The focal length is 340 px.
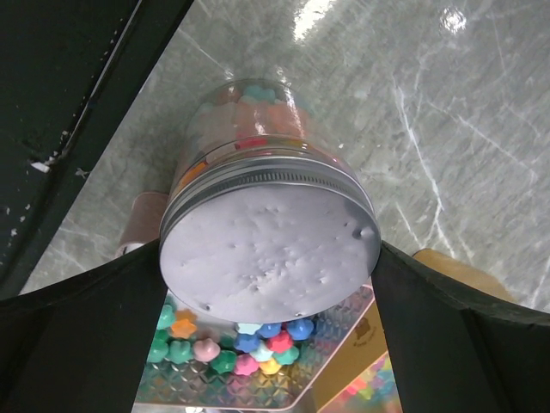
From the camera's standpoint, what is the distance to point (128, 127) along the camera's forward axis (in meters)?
0.197

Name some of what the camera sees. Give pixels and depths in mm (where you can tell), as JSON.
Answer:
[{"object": "small clear glass jar", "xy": [245, 120]}, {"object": "embossed silver tin", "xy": [224, 388], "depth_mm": 312}]

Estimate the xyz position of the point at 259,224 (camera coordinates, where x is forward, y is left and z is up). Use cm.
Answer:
(11.1, 0.7, -0.6)

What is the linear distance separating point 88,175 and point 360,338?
258 millimetres

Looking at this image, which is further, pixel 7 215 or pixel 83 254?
pixel 83 254

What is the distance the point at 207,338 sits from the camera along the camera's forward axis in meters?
0.304

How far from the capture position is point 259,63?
18.8cm

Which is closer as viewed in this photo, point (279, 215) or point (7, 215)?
point (279, 215)

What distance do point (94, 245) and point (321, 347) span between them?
0.651ft

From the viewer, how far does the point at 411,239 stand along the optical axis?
10.99 inches

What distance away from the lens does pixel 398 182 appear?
0.246 meters

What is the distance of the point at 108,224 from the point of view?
232 mm

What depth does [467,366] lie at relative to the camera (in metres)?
0.069

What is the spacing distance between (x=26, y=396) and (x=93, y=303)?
0.023m

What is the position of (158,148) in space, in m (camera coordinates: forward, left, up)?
(0.207, 0.076, 0.035)

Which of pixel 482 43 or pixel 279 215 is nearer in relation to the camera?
pixel 279 215

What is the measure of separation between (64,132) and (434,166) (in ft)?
0.788

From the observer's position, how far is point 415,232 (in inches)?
10.86
